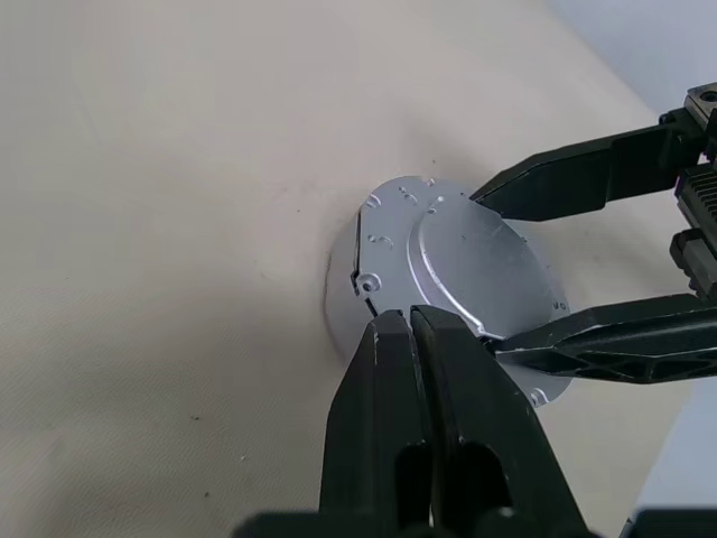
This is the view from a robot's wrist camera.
The round silver puck near (448,263) appears at a camera distance of 146 mm.
By my estimate, the spot at pixel (111,518) is 102 mm from the camera.
The distance between the lens and the spot at pixel (186,213) is 146 mm.
The direct distance between the round silver puck near (448,263) and the spot at pixel (108,397) works out to 106 mm.
The distance between the lens and the spot at pixel (108,397) is 113 mm.
